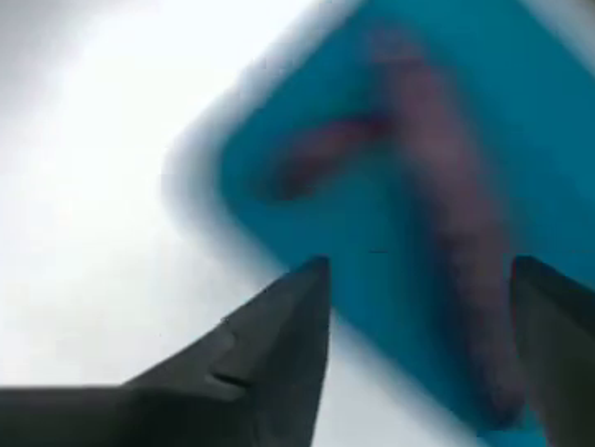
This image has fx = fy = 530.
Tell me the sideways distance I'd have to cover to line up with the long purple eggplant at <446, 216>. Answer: right by 2.0 centimetres
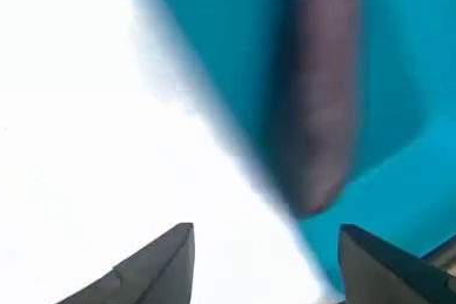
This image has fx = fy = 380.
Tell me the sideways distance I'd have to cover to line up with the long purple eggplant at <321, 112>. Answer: right by 3.1 centimetres
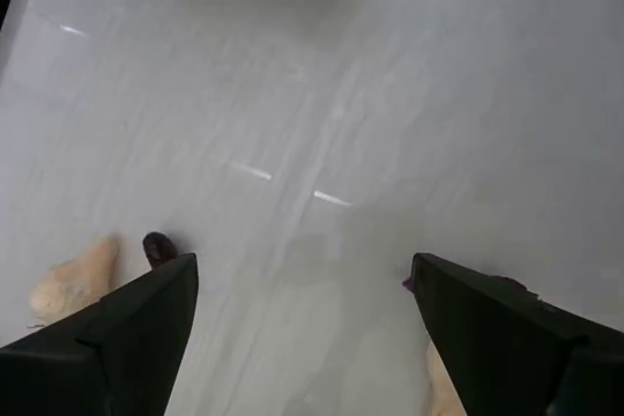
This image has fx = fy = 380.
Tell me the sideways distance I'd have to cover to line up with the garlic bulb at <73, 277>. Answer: left by 13.7 centimetres
